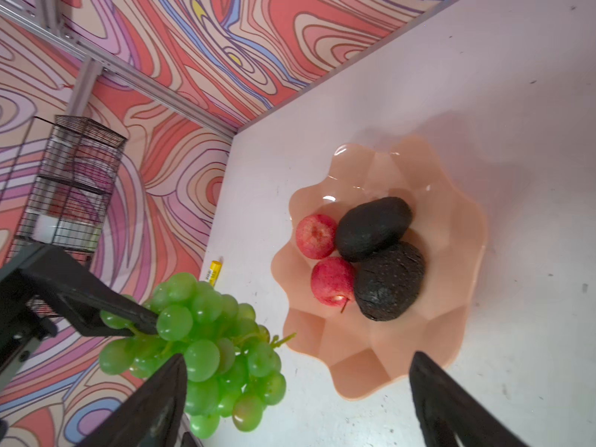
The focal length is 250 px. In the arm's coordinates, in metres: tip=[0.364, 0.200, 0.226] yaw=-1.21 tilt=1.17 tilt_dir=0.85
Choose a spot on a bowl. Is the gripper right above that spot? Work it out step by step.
Bowl: at (455, 241)
Going straight down, the gripper lands at: (468, 361)
Gap right in the picture ~ 0.027 m, ignoring height (the point only appears left of the landing spot because of the viewpoint)
Gap up in the picture ~ 0.087 m
Picture right, in the arm's axes = (cos(yaw), sin(yaw)) = (cos(-1.21), sin(-1.21)) = (0.353, -0.936)
Picture up, in the arm's axes = (-sin(yaw), cos(yaw)) = (0.936, 0.353)
Move = gap right * picture right + gap up * picture up = 0.027 * (0.353, -0.936) + 0.087 * (0.936, 0.353) = (0.091, 0.005) m
New position = tip + move = (0.364, 0.200) + (0.091, 0.005) = (0.455, 0.205) m
Distance to move = sqrt(0.091**2 + 0.005**2) = 0.091 m
Lined up (within 0.02 m)? 0.091 >= 0.02, so no
